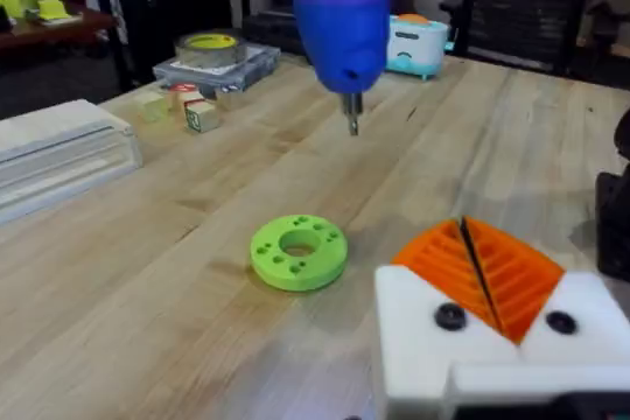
Q: the lime-green disc how wide
Give it in cm. Digits only.
A: 8.5
Q: The lime-green disc or the black screw seen at (450, 314), farther from camera?
A: lime-green disc
